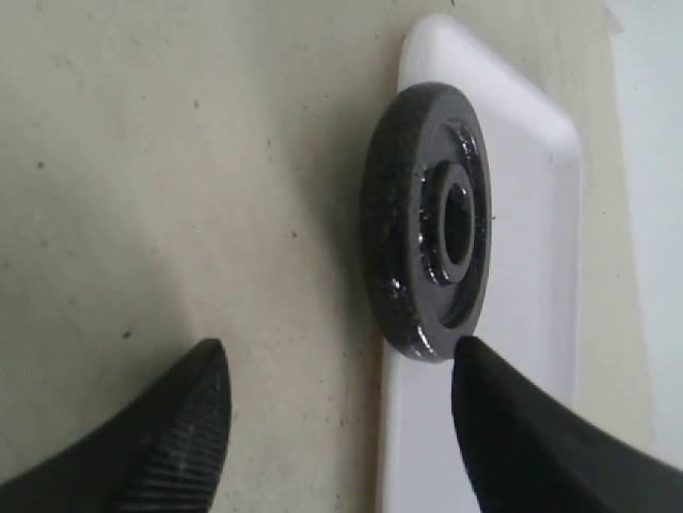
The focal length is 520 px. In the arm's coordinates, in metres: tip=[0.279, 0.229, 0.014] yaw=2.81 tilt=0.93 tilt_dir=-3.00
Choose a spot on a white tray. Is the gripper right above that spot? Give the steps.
White tray: pixel (529, 314)
Going straight down, the gripper lands at: (254, 356)
Gap right in the picture ~ 0.198 m
Gap up in the picture ~ -0.007 m, ignoring height (the point only appears above the landing spot because of the viewpoint)
Picture right, in the arm's axes = (cos(yaw), sin(yaw)) = (cos(2.81), sin(2.81)) = (-0.946, 0.326)
Picture up, in the arm's axes = (-sin(yaw), cos(yaw)) = (-0.326, -0.946)
Move = gap right * picture right + gap up * picture up = 0.198 * (-0.946, 0.326) + (-0.007) * (-0.326, -0.946) = (-0.185, 0.071) m
Goal = tip + move = (0.279, 0.229) + (-0.185, 0.071) = (0.094, 0.300) m
Distance to move = sqrt((-0.185)**2 + 0.071**2) = 0.198 m
Lined up (within 0.02 m)? 0.198 >= 0.02, so no
